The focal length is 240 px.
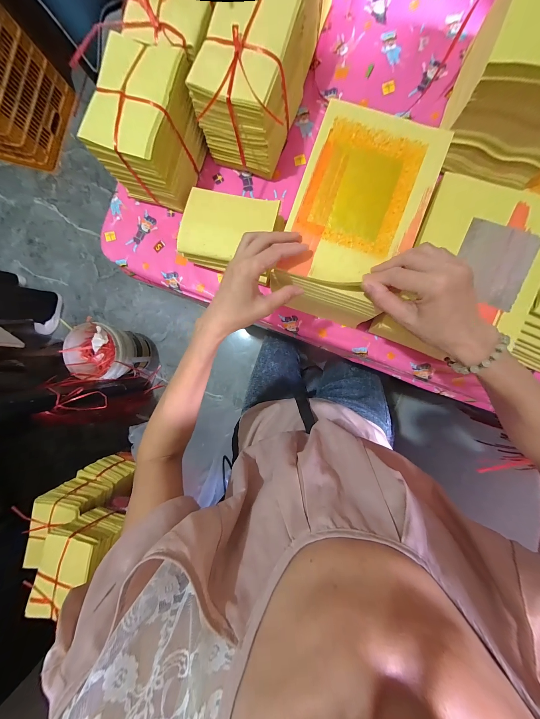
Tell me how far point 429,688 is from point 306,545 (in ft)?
0.311

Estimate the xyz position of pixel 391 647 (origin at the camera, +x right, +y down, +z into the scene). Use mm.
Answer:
(69, 164, 138)

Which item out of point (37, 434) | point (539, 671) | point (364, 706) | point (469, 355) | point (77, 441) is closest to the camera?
point (364, 706)

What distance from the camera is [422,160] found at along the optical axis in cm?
30.0

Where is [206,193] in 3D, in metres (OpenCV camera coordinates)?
(-0.107, -0.283, 0.413)

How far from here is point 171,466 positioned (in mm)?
327

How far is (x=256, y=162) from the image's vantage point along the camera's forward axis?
425 mm

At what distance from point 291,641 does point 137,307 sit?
4.559 ft

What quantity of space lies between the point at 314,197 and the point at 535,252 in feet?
0.961

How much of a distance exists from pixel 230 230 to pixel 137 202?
22.9 cm

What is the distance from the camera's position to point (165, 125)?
1.181 ft

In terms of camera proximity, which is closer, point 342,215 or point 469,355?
point 469,355

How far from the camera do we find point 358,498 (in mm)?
256

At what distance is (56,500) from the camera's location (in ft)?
2.014

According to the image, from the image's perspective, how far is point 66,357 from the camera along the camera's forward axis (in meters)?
1.014

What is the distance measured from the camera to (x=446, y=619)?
0.513 ft

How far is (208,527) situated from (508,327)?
1.389 ft

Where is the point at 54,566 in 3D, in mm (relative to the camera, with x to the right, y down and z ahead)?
(-446, 431, 506)

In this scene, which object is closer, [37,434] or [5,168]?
[37,434]

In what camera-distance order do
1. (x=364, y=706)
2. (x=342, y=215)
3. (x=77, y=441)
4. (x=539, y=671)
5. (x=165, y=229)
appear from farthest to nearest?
1. (x=77, y=441)
2. (x=165, y=229)
3. (x=342, y=215)
4. (x=539, y=671)
5. (x=364, y=706)

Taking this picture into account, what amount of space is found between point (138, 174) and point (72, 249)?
1215 mm

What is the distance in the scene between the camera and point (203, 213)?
41.1 centimetres
